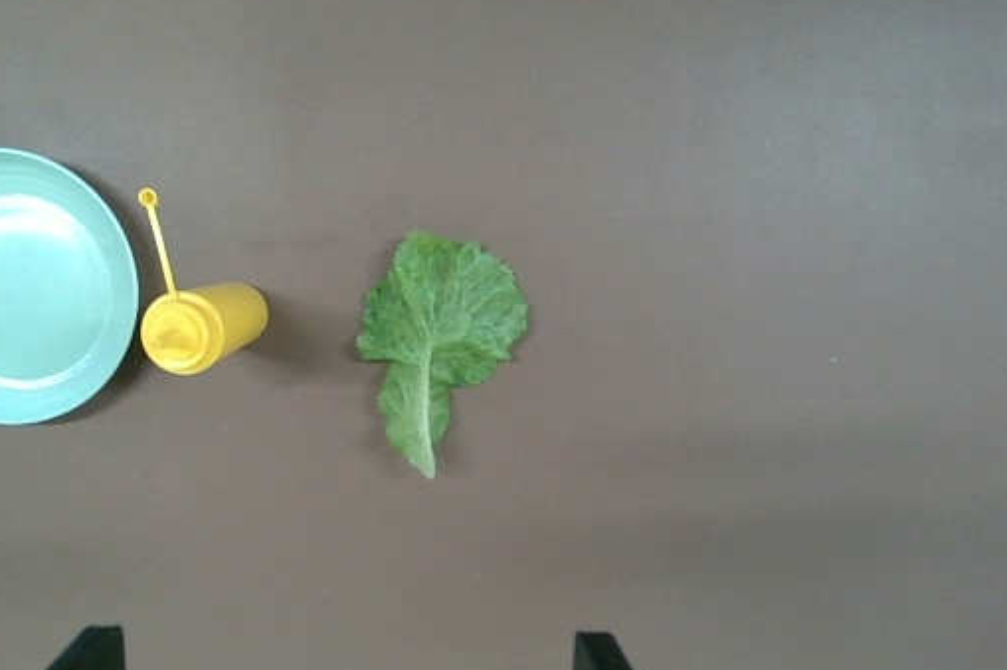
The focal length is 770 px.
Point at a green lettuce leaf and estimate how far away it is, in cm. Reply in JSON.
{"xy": [448, 317], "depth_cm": 55.3}
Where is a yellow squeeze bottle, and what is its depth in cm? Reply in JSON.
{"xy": [200, 327], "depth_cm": 42.3}
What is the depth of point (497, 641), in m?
0.607
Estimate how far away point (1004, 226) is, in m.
0.554
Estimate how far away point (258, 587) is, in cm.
60.5
